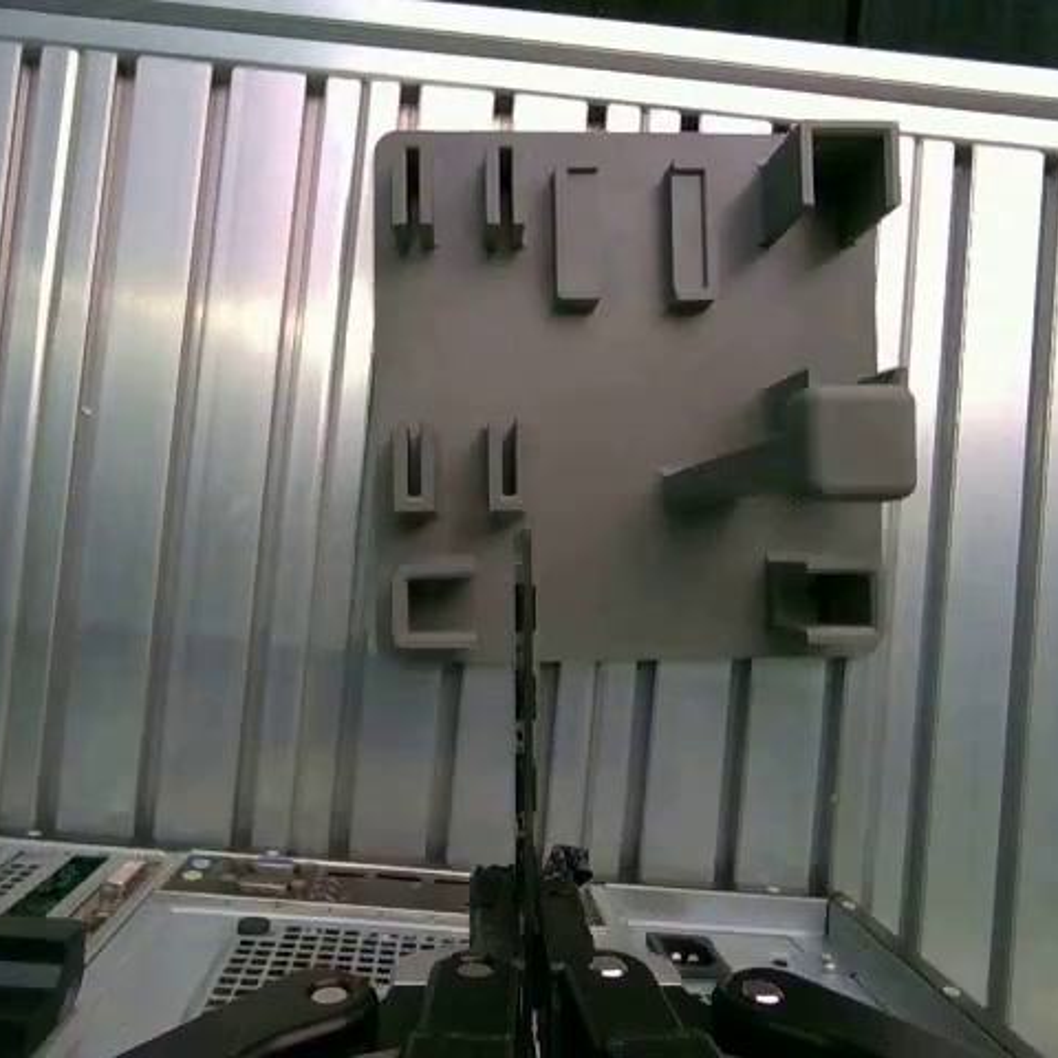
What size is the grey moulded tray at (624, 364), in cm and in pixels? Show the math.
True size ≈ 21.4 cm
Edges: (632, 134), (643, 655)
Apparent size = sqrt((643 - 632)^2 + (655 - 134)^2) = 521 px
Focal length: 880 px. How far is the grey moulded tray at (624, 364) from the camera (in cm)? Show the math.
Distance = focal length * true size / apparent size = 880 * 21.4 / 521 = 36.1 cm
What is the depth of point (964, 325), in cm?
36.8
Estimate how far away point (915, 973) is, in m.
0.287
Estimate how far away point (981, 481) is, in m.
0.365
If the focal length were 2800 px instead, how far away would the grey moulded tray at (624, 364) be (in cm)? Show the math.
Distance = focal length * true size / apparent size = 2800 * 21.4 / 521 = 115.0 cm
